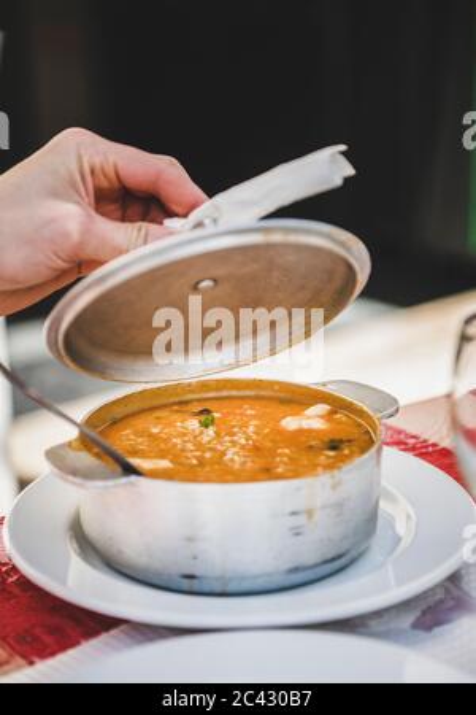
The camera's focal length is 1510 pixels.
Distance of the metal pot lid located at (205, 299) relative to the stainless steel pot located at (229, 514)? A rough figure will do.
15 centimetres
Quick question, how long is the metal pot lid located at (205, 299)? A rough figure will do.
19 centimetres
